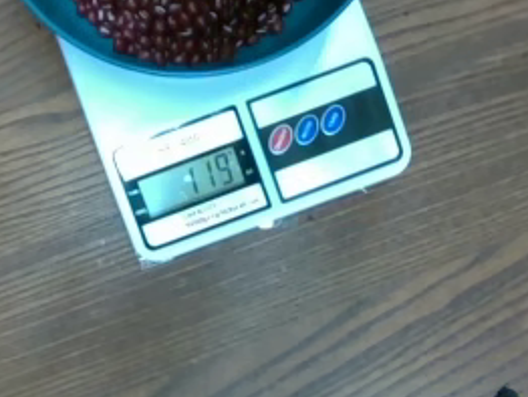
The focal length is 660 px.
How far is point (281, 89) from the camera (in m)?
0.335
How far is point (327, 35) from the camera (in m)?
0.334
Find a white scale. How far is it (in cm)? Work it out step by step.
Pixel: (234, 148)
Edges: (100, 155), (382, 61)
Span in the image = √((382 - 100)² + (155 - 61)²) = 297 px
Physical span ≈ 15.2 cm
Distance = focal length · physical span / span in the image = 660 · 15.2 / 297 = 33.8 cm
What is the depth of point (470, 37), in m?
0.355
